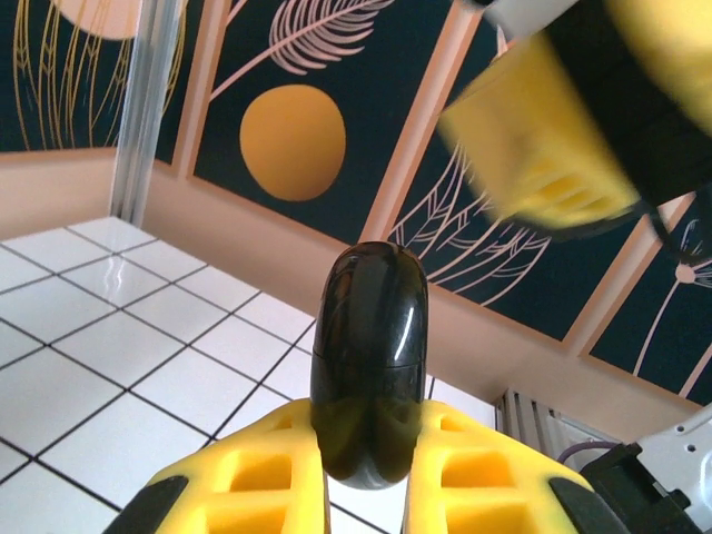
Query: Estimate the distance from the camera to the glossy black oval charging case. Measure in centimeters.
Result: 7.2 cm.
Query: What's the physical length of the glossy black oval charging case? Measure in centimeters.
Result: About 4.4 cm, I think.
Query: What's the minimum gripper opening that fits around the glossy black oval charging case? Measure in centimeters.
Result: Maybe 1.9 cm.
